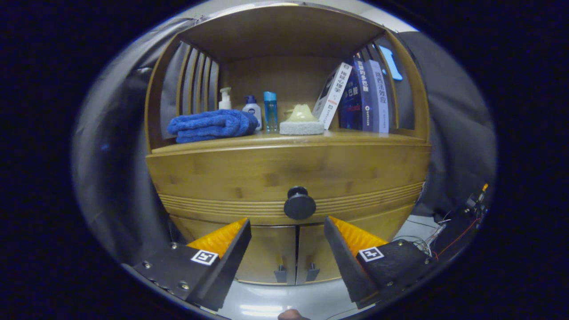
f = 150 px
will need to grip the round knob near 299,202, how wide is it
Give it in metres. 0.036 m
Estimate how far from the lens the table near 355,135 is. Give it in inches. 8.1 in
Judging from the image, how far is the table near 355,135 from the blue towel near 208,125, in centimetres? 25.4 cm
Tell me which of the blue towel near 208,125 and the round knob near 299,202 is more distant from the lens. The blue towel
